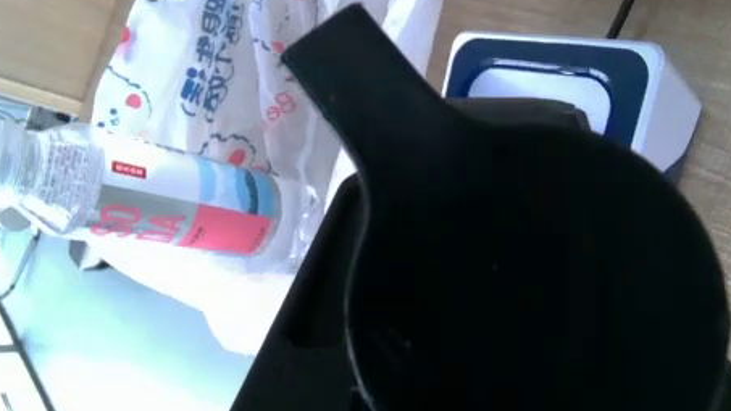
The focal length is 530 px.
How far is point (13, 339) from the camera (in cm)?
244.7
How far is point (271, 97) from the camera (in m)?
0.40
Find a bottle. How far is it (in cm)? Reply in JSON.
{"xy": [100, 184], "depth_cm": 24.9}
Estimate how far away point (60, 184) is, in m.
0.24
